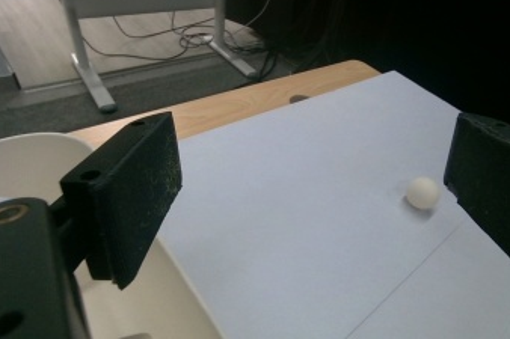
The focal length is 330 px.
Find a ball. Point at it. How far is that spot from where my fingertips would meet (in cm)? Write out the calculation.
Where the fingertips would meet: at (306, 144), depth ≈ 10.8 cm
Ball: at (423, 193), depth ≈ 38.9 cm
Ahead = object depth - fingertip depth = 38.9 - 10.8 = 28.1 cm
Right of the fingertips ≈ 15.1 cm
Down from the fingertips ≈ 4.7 cm
Distance = sqrt(ahead^2 + right^2 + down^2) = sqrt(28.1^2 + 15.1^2 + 4.7^2) = 32.2 cm
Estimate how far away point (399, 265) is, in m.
0.345
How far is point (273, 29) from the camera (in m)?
2.022
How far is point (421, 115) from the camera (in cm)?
59.3
